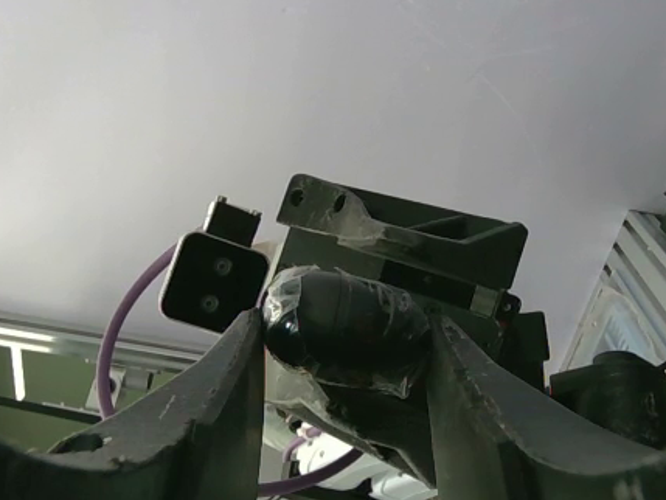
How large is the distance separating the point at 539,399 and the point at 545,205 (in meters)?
0.618

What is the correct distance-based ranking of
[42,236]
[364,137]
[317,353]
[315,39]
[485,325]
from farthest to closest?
[42,236]
[364,137]
[315,39]
[485,325]
[317,353]

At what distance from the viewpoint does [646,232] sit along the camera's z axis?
24.39 inches

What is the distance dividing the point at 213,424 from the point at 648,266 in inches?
24.42

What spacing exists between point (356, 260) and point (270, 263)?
7.4cm

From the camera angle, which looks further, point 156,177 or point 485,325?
point 156,177

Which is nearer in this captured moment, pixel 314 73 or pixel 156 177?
pixel 314 73

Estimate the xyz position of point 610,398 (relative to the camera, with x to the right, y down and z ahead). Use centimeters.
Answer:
(17.9, 9.6, 38.4)

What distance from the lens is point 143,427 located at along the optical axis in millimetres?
82

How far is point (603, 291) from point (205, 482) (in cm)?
70.6

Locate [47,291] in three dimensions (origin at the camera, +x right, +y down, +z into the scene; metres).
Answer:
(-0.360, 0.052, 0.778)

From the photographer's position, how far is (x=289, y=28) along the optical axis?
59.4 cm

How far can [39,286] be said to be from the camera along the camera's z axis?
0.774m

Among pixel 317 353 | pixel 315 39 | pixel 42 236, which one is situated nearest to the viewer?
pixel 317 353

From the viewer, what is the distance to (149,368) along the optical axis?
2.556 ft

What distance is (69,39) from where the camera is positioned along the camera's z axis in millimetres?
614

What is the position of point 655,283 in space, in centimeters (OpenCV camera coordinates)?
(31.9, 3.3, 58.6)

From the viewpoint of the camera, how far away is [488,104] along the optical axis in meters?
0.616

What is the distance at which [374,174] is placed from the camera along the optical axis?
2.184 feet

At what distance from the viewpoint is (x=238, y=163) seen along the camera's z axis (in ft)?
2.198

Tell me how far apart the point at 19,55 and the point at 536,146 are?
54.2 cm

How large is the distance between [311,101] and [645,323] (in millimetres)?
405

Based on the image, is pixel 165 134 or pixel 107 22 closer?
pixel 107 22
